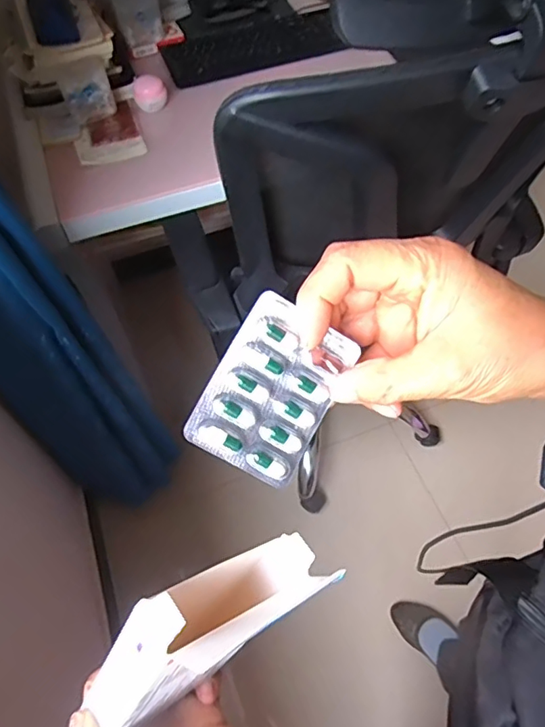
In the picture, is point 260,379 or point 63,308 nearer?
point 260,379

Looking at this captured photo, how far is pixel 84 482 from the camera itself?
3.834ft

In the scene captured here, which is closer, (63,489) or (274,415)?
(274,415)

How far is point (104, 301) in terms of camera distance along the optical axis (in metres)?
1.260

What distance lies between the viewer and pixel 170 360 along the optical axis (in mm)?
1454

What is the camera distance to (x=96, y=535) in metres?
1.195

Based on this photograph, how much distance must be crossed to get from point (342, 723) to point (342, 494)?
47.1 cm

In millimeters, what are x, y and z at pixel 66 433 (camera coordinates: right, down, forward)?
(-398, 136, 1018)

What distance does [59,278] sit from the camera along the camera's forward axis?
78.5 centimetres

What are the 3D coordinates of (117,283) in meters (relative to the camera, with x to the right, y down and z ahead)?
(-0.466, -0.242, 1.581)

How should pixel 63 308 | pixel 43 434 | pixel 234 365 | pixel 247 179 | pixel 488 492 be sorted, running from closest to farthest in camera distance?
1. pixel 234 365
2. pixel 247 179
3. pixel 63 308
4. pixel 43 434
5. pixel 488 492

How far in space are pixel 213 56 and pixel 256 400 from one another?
1.020 meters

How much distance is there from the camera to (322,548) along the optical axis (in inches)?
48.11

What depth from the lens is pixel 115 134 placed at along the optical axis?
93.3 centimetres

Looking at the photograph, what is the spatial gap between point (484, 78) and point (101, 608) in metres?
1.093

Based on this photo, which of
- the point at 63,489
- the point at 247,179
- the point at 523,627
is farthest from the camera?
the point at 63,489

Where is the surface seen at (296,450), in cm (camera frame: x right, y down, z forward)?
(1.1, 4.1, 24.8)

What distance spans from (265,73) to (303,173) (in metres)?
0.597

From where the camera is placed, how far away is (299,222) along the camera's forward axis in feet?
2.152

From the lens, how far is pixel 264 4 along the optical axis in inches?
44.30

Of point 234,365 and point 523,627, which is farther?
point 523,627

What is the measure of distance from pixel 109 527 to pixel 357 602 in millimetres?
589

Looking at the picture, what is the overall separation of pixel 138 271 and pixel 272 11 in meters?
0.786
